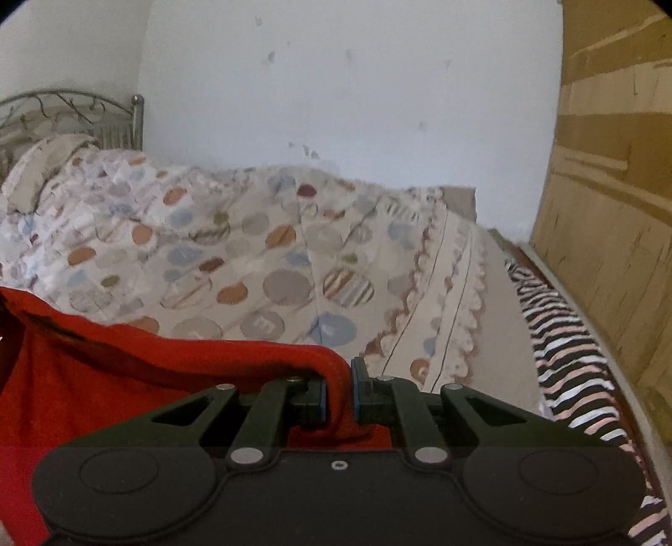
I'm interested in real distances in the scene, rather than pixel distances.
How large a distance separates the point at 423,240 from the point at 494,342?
251 millimetres

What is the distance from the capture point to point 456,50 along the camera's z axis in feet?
3.269

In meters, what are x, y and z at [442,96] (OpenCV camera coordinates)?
(0.437, -0.833, 1.113)

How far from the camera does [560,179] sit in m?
0.970

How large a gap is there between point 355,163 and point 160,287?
1.131 metres

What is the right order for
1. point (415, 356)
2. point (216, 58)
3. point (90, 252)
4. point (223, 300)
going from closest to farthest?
point (415, 356), point (223, 300), point (90, 252), point (216, 58)

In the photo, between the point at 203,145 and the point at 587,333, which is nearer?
the point at 587,333

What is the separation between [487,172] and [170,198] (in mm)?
1226

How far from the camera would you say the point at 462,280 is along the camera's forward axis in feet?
1.641

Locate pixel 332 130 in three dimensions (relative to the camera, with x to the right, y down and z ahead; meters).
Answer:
(-0.040, -0.726, 1.303)

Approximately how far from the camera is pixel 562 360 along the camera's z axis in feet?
1.347

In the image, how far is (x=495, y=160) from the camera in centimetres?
116.8

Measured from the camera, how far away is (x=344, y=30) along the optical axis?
3.493 feet

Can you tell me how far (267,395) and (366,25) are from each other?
5.084ft

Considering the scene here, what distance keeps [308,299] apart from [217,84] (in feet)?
4.962

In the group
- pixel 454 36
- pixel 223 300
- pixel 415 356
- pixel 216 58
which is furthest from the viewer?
pixel 216 58

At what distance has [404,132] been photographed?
123.0cm

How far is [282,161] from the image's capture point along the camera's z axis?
55.99 inches

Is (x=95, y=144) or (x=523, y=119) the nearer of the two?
(x=95, y=144)

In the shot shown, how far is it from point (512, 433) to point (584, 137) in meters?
1.225

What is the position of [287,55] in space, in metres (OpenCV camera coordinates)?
(-0.251, -1.114, 1.168)

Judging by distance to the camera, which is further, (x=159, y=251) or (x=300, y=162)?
(x=300, y=162)

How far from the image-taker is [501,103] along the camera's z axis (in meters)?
1.049
